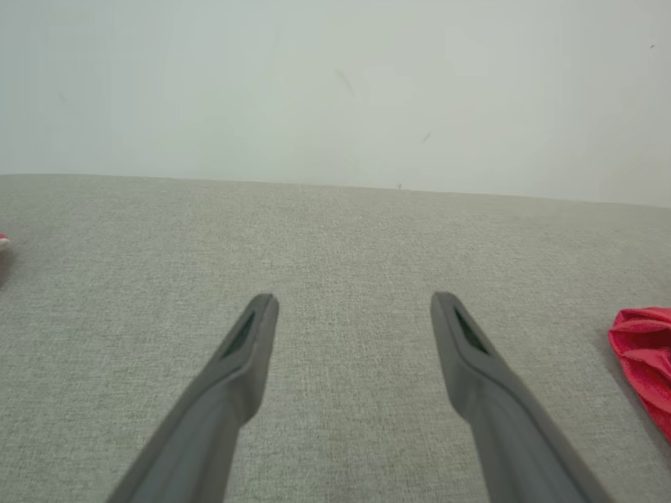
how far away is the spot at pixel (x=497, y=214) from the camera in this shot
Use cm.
37.7 cm
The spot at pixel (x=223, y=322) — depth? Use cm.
22.0 cm
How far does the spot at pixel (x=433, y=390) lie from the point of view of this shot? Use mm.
196 mm
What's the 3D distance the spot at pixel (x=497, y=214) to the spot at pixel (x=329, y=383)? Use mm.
266 mm
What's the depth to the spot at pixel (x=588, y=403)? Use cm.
20.0 cm
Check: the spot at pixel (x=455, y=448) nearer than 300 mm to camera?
Yes
